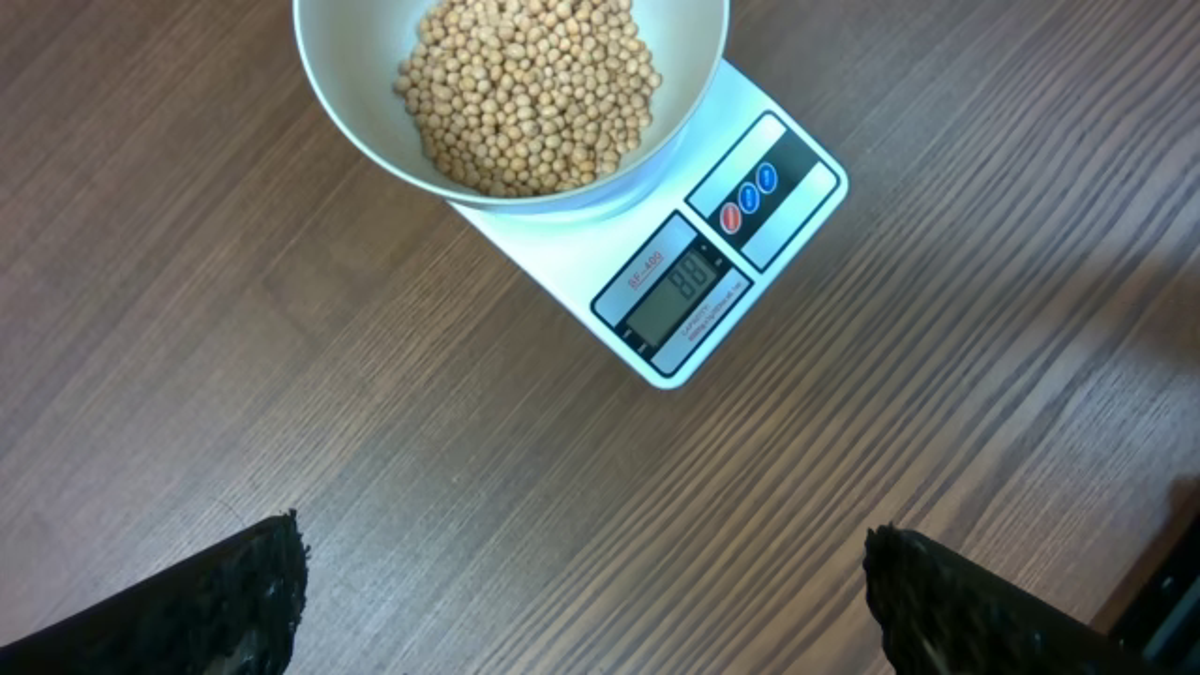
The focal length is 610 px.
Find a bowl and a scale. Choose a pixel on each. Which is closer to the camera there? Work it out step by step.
Bowl: pixel (357, 34), depth ~ 26.1 cm
Scale: pixel (660, 263), depth ~ 30.6 cm
Compare the depths: 26.1 < 30.6
Closer: bowl
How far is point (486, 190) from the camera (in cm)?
27.9
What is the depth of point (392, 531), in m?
0.31
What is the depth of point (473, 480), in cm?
31.3
